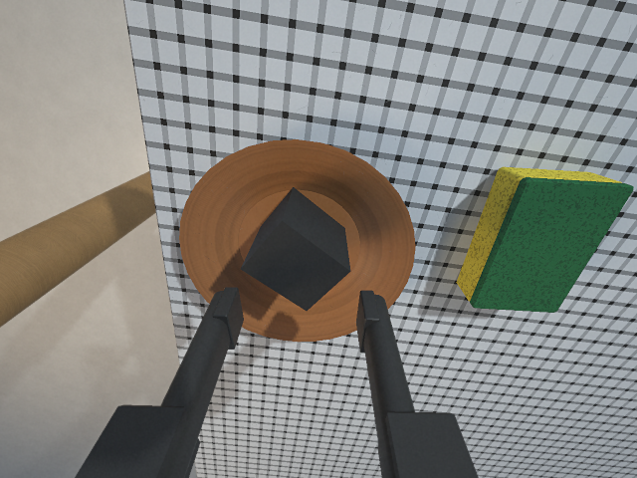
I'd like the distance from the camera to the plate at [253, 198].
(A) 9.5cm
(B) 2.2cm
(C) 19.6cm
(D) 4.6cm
(C)
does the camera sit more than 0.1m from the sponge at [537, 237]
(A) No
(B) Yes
(B)
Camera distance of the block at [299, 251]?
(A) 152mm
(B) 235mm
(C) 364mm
(A)
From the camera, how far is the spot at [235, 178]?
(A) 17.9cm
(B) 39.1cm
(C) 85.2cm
(A)
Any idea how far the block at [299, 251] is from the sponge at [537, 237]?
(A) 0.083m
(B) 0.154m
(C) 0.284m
(B)
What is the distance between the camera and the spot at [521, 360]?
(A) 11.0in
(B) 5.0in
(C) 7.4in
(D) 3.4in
(A)
